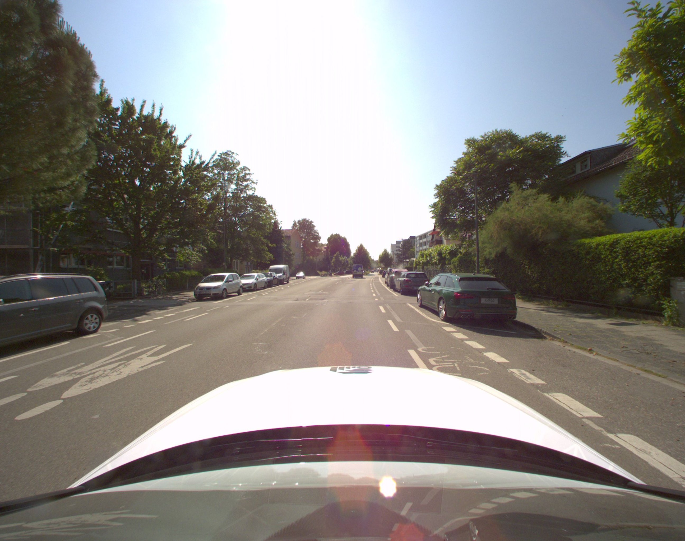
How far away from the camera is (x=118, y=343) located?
5540mm

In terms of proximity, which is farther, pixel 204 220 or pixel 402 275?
pixel 204 220

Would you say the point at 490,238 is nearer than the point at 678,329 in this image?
No

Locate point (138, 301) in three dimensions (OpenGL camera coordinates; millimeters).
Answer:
(-11155, -1707, -13696)

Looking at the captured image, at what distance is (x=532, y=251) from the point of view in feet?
35.4

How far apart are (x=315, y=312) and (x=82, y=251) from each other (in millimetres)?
18045

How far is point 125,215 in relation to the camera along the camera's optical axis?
57.1 ft

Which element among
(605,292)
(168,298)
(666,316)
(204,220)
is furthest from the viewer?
(204,220)

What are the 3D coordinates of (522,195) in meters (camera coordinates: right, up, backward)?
(7.31, 3.02, -10.71)

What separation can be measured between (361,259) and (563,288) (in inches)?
2757

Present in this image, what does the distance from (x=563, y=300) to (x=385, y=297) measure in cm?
728

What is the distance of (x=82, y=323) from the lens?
6723 millimetres

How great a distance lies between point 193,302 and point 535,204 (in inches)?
667

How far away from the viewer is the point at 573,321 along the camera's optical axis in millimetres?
6691

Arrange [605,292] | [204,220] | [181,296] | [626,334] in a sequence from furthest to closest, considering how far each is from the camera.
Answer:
1. [204,220]
2. [181,296]
3. [605,292]
4. [626,334]

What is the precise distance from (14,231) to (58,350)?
16583mm

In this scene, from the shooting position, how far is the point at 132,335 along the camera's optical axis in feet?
20.8

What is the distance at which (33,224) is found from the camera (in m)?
14.7

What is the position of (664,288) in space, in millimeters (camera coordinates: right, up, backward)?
(7786, -475, -6297)

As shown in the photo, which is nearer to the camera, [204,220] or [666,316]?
[666,316]

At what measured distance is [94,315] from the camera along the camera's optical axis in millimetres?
7080

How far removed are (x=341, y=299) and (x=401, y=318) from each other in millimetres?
5635

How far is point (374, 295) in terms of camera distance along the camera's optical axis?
1501 centimetres
